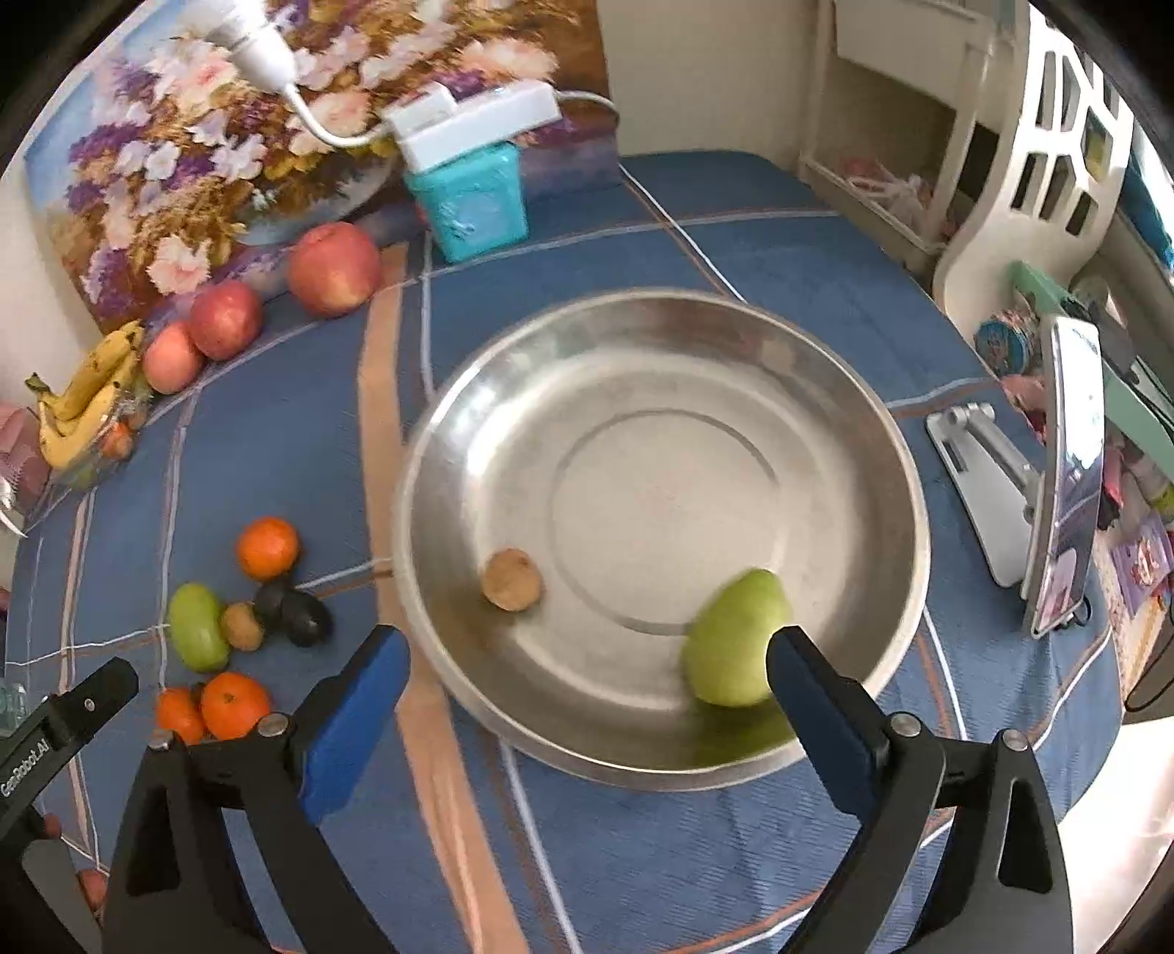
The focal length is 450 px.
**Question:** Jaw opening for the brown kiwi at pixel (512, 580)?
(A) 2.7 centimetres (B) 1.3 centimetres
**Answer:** (A) 2.7 centimetres

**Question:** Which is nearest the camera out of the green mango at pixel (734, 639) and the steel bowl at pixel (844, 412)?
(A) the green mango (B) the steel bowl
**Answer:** (A) the green mango

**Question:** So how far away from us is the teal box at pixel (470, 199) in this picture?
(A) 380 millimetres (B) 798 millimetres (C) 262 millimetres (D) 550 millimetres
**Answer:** (C) 262 millimetres

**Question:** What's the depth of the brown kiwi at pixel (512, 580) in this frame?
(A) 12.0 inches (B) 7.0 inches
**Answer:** (B) 7.0 inches

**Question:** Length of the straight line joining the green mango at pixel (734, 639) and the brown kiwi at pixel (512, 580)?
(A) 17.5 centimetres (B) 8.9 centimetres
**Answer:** (B) 8.9 centimetres

